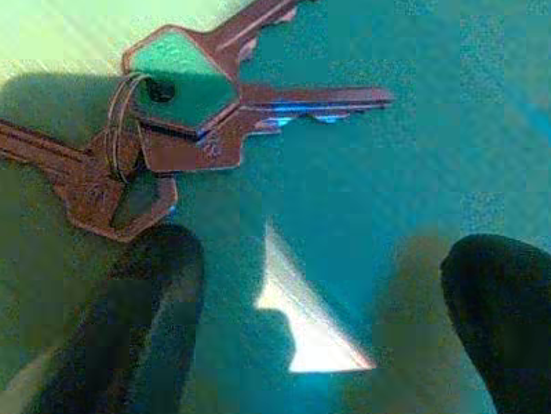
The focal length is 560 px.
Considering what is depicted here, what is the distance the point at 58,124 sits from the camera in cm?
11.5

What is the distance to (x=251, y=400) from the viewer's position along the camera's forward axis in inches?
4.19

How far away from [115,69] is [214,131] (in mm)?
25

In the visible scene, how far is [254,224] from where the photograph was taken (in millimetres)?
115

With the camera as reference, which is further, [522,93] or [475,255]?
[522,93]

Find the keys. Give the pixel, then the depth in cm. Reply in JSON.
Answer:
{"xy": [167, 117], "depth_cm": 11.4}

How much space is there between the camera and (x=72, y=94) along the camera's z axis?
0.116 meters

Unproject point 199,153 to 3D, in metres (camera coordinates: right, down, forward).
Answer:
(-0.016, -0.011, 0.113)

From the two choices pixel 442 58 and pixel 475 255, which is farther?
pixel 442 58

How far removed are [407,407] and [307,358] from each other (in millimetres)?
22

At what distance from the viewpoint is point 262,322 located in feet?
0.362

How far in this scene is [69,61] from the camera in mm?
118

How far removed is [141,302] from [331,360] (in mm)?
50

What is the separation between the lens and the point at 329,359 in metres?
0.109

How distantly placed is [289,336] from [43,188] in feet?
0.190

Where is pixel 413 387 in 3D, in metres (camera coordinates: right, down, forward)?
(0.027, 0.036, 0.109)

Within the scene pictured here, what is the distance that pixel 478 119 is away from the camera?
12.5cm
